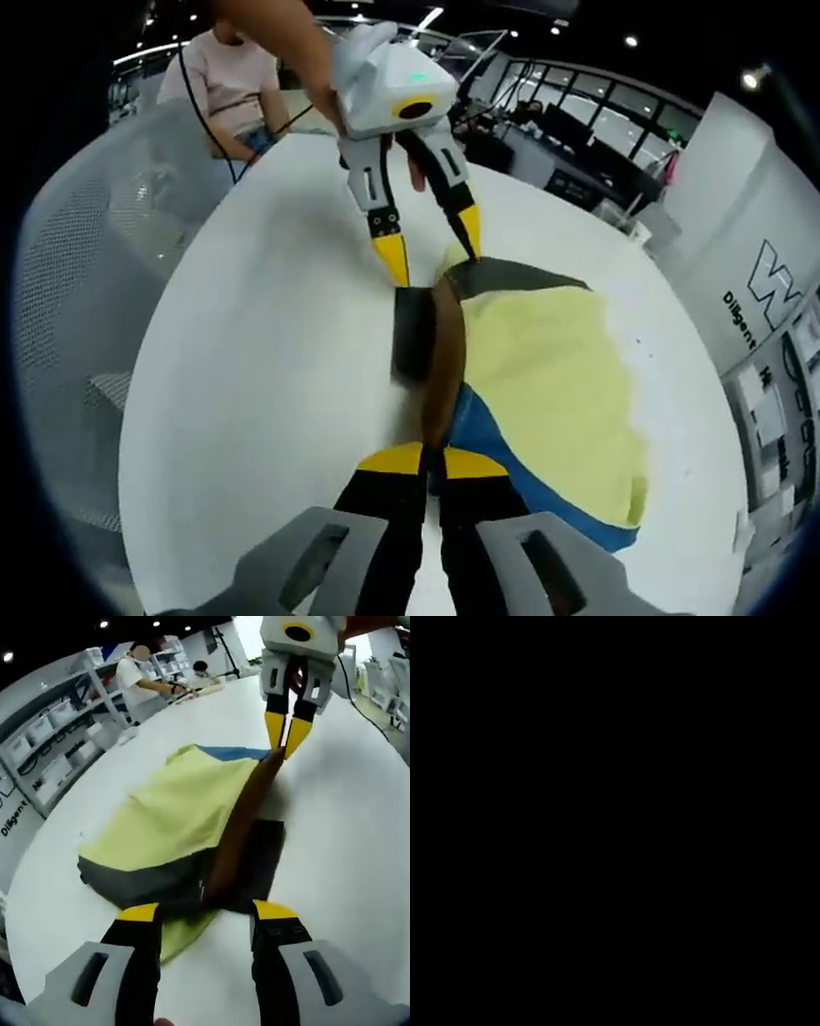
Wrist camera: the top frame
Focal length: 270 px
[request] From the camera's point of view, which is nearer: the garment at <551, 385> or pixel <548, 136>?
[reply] the garment at <551, 385>
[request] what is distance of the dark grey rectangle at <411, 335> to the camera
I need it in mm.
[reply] 207 mm
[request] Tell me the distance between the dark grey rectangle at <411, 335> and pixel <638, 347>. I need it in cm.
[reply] 35.0 cm
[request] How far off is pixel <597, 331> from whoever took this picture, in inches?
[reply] 11.2 in
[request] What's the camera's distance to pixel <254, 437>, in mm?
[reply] 124 mm
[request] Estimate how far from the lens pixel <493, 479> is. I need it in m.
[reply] 0.079 m
